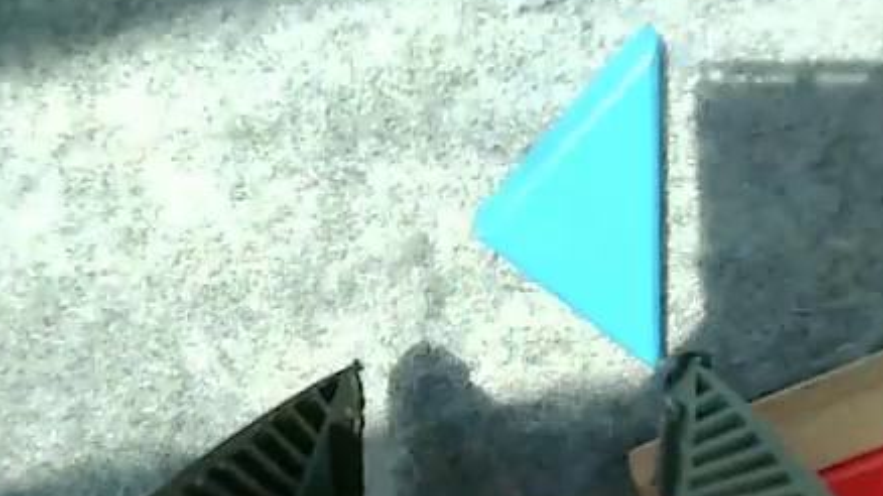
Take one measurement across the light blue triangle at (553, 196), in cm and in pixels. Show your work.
Actual size ≈ 2.4 cm
Edge pixels: (490, 196), (666, 196)
Size in pixels = 666 - 490 = 176 px
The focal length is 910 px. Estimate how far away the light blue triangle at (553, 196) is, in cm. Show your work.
Depth = focal length × actual size / size in pixels = 910 × 2.4 / 176 = 12.4 cm
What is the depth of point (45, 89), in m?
0.125
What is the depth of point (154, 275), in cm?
13.6
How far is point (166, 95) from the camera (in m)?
0.125
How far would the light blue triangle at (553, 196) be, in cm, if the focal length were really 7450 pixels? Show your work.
Depth = focal length × actual size / size in pixels = 7450 × 2.4 / 176 = 101.6 cm
